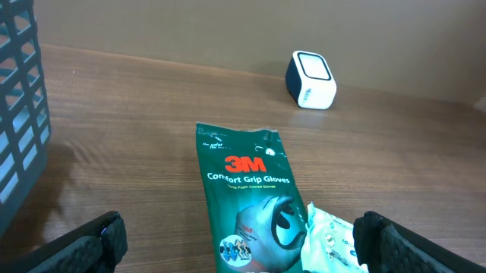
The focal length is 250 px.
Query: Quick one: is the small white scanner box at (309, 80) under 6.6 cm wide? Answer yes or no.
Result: No
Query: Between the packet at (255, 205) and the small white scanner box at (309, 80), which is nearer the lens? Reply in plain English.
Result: It's the packet.
